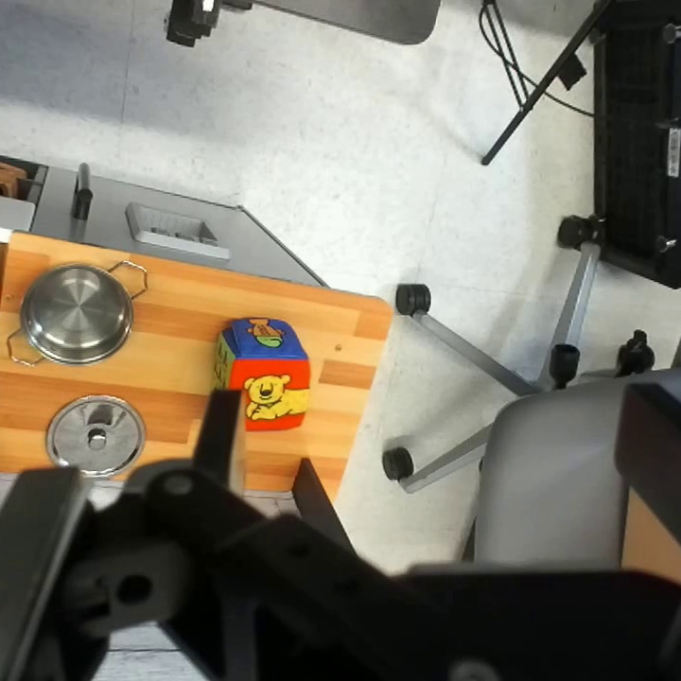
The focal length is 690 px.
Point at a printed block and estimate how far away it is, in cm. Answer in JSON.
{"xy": [266, 373], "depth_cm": 62.4}
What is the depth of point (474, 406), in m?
1.778
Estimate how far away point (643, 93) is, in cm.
145.1
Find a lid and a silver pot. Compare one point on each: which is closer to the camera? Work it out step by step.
Lid: at (96, 434), depth ≈ 70.9 cm
Silver pot: at (78, 314), depth ≈ 62.9 cm
Depths: 62.9 < 70.9
Answer: silver pot
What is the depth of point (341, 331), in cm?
75.0
